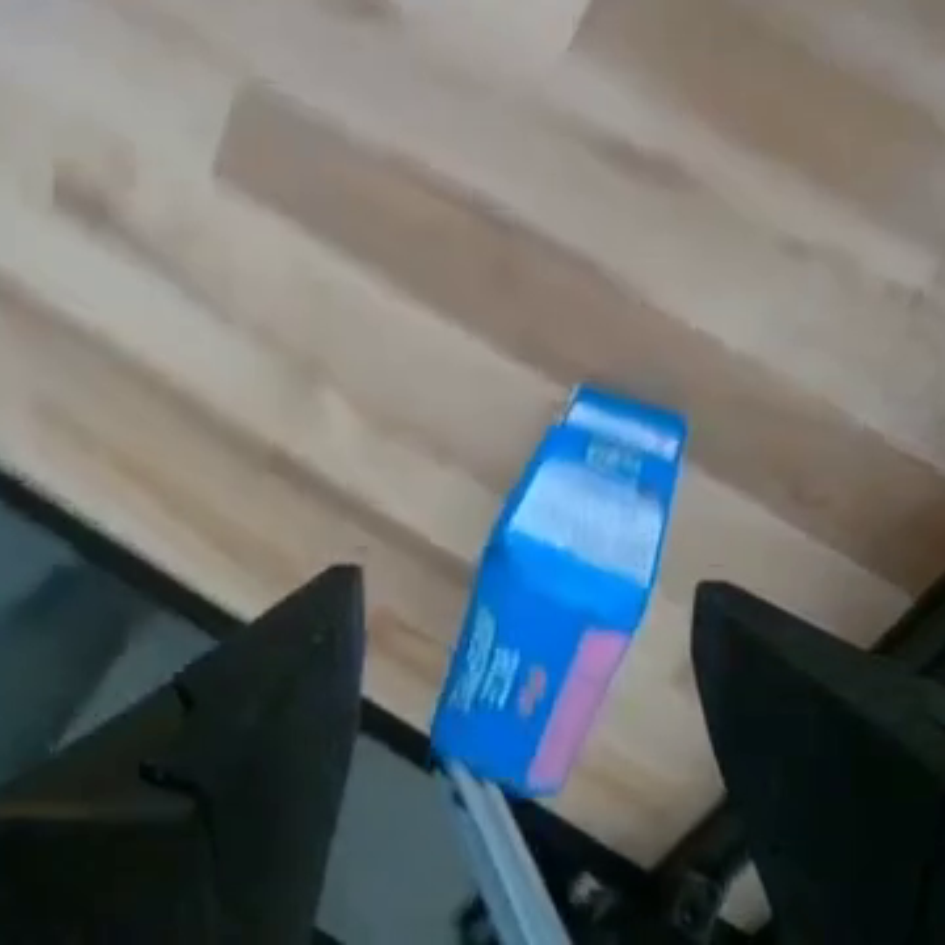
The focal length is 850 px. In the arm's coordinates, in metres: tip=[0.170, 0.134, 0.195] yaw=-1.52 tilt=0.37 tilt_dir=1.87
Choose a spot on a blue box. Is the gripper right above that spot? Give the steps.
Blue box: pixel (568, 573)
Spot straight below the gripper: (695, 278)
Offset right in the image ~ -0.011 m
Offset up in the image ~ -0.045 m
Image right, in the arm's axes = (cos(yaw), sin(yaw)) = (cos(-1.52), sin(-1.52)) = (0.051, -0.999)
Image up, in the arm's axes = (-sin(yaw), cos(yaw)) = (0.999, 0.051)
Move = offset right * image right + offset up * image up = -0.011 * (0.051, -0.999) + (-0.045) * (0.999, 0.051) = (-0.046, 0.009) m
Target = tip + move = (0.170, 0.134) + (-0.046, 0.009) = (0.124, 0.143) m
Distance to move = sqrt((-0.046)**2 + 0.009**2) = 0.047 m
Lined up (within 0.02 m)? 0.047 >= 0.02, so no
